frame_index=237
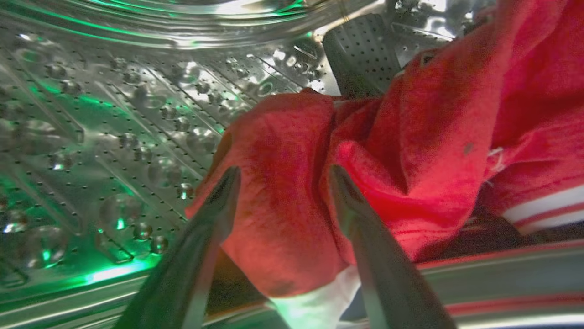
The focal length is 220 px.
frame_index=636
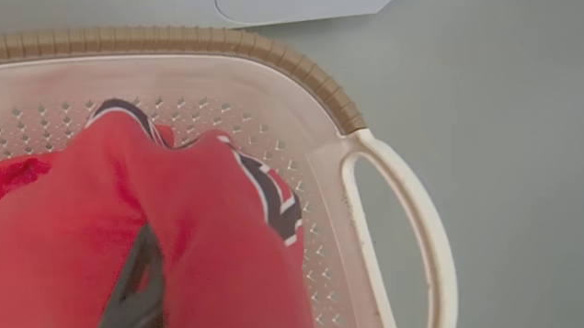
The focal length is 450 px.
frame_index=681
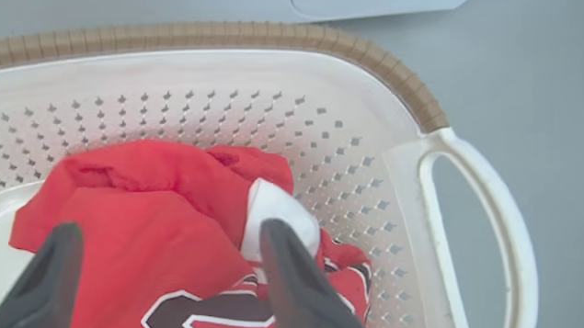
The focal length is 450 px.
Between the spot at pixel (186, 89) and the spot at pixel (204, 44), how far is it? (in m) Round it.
approx 0.04 m

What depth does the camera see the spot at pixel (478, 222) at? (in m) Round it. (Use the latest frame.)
Somewhere near 0.41 m.

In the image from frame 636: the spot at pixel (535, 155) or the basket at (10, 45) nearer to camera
The basket at (10, 45) is closer.

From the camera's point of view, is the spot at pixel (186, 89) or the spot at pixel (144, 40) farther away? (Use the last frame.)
The spot at pixel (186, 89).

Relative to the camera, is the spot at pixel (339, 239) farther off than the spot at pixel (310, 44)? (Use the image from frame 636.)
No.

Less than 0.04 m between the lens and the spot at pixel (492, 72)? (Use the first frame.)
No.

